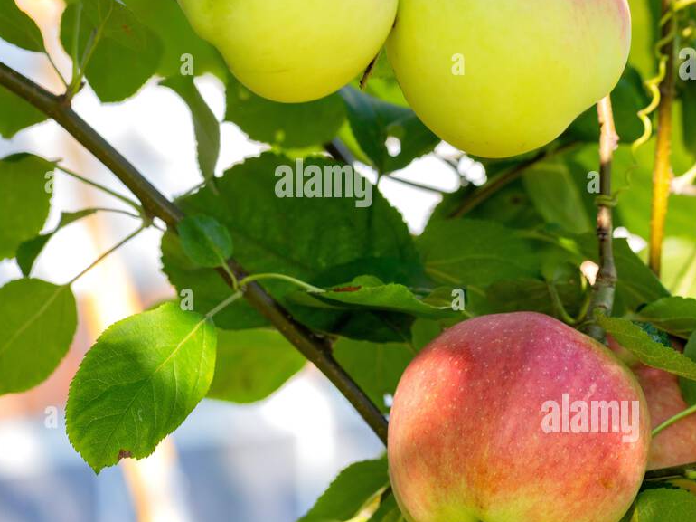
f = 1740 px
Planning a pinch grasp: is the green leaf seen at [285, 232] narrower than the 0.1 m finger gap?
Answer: yes
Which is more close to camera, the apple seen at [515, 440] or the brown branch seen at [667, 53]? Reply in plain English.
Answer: Should be the apple.
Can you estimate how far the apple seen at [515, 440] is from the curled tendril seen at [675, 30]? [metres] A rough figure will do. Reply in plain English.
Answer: Roughly 0.16 m in a straight line.
